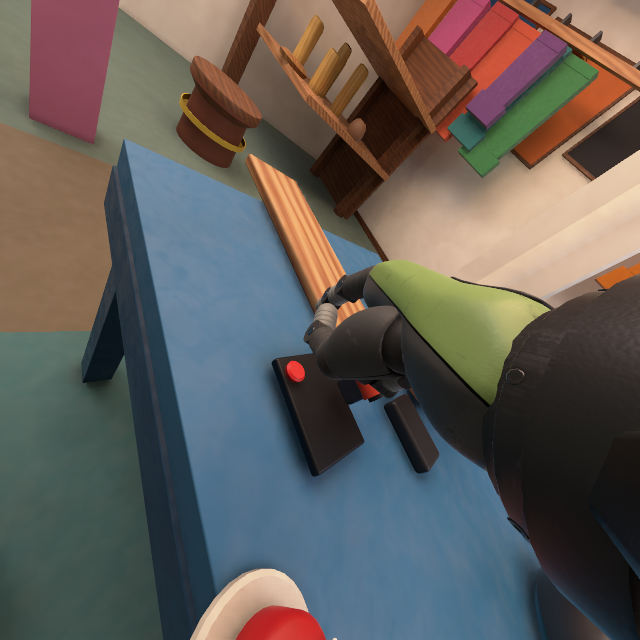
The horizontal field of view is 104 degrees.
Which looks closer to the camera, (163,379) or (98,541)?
(163,379)

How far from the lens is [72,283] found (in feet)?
2.929

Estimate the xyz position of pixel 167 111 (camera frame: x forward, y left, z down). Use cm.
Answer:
(197.3, 120.9, -165.3)

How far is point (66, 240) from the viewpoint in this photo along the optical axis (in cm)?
95.6

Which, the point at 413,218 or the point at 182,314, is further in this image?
the point at 413,218

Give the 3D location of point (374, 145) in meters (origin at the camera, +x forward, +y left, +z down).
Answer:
(3.290, -0.720, -2.306)

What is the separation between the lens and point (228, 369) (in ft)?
0.939

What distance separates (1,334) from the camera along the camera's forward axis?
0.704 meters

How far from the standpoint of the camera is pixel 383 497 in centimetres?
34.0

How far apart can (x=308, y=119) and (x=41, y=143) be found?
387.7cm

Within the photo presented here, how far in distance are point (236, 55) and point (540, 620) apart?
166.10 inches

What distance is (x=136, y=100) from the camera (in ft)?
5.805

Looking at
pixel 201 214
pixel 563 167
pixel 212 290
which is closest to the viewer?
pixel 212 290

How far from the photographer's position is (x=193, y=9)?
8.468 feet

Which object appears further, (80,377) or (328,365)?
(80,377)

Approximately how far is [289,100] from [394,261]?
4.745 meters

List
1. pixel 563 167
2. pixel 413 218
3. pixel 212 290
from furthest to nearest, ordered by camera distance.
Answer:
pixel 413 218 > pixel 563 167 > pixel 212 290

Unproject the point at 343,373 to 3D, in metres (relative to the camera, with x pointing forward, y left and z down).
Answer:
(0.112, -0.011, 0.024)

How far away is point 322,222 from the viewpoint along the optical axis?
9.899ft

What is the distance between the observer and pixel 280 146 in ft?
11.593

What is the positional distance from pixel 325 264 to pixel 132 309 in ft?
1.176

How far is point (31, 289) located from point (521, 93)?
381.1cm

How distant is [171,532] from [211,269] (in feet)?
0.960
